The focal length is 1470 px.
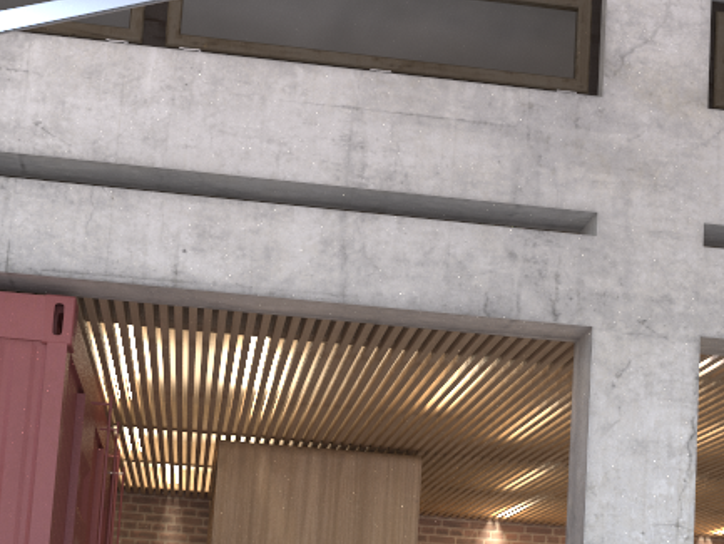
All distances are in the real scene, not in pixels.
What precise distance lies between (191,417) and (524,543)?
5654mm

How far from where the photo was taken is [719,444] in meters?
9.71

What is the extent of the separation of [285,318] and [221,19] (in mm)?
1446

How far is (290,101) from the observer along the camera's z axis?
7.07 meters

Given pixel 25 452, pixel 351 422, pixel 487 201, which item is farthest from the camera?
pixel 351 422

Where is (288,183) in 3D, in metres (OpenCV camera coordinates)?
(-0.34, -0.40, 7.00)

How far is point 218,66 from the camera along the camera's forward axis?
707 cm

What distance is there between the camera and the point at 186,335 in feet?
28.5

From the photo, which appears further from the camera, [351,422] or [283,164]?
[351,422]

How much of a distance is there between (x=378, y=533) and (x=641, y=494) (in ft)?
13.1

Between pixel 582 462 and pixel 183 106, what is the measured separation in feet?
8.19

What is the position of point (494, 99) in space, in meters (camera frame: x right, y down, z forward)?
(0.63, -0.81, 7.20)

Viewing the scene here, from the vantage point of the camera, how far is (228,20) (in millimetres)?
7249

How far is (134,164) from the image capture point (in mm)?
6897

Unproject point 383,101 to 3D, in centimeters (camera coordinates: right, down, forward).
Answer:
(10, -79, 713)

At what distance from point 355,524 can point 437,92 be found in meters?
4.25

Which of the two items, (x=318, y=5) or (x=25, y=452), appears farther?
(x=318, y=5)

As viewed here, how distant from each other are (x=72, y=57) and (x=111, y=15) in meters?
0.32

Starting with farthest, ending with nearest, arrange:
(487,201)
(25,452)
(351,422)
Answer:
1. (351,422)
2. (487,201)
3. (25,452)

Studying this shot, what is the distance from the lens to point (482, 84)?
7.21 meters

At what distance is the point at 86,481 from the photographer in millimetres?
8399

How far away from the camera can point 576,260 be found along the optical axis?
23.1ft

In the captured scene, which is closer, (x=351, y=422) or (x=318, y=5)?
(x=318, y=5)
